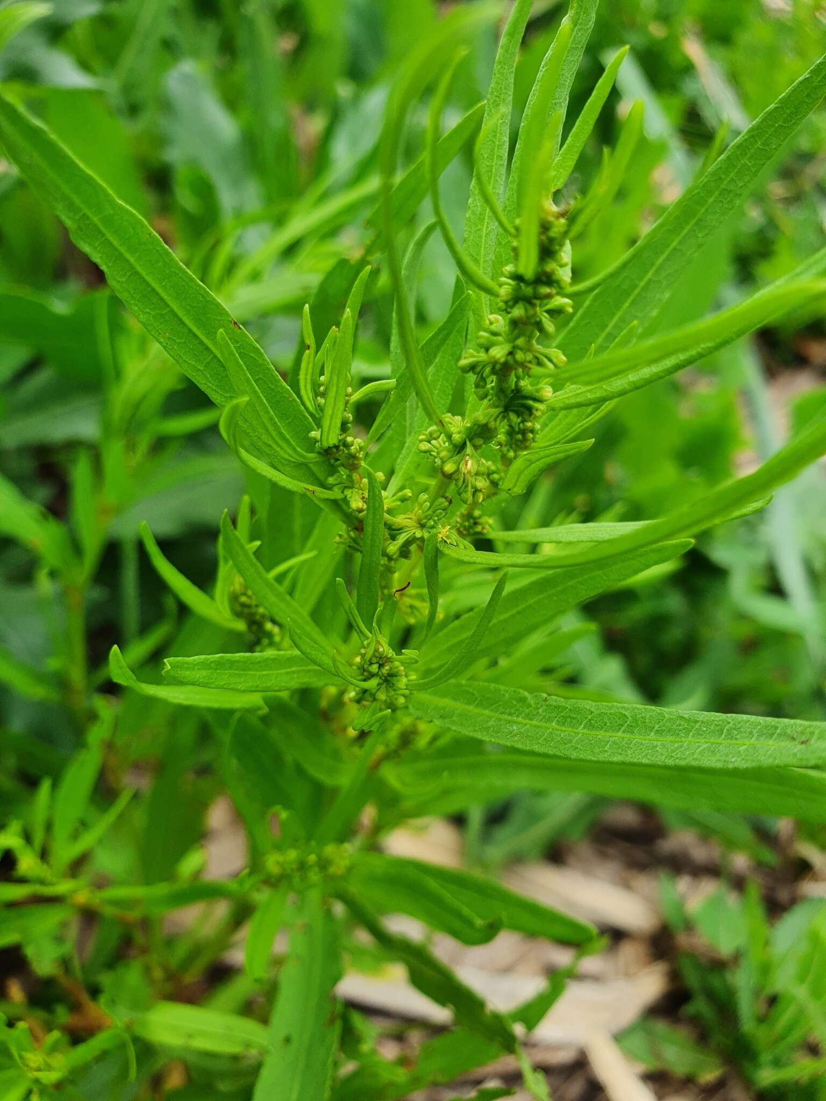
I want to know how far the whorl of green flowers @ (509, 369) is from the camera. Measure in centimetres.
15.9 centimetres
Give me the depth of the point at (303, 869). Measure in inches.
8.5 inches
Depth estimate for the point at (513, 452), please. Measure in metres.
0.169 metres
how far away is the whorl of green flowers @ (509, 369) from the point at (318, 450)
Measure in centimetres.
3.1 centimetres
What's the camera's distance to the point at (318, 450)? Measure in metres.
0.171 metres
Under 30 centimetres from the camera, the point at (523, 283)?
yes
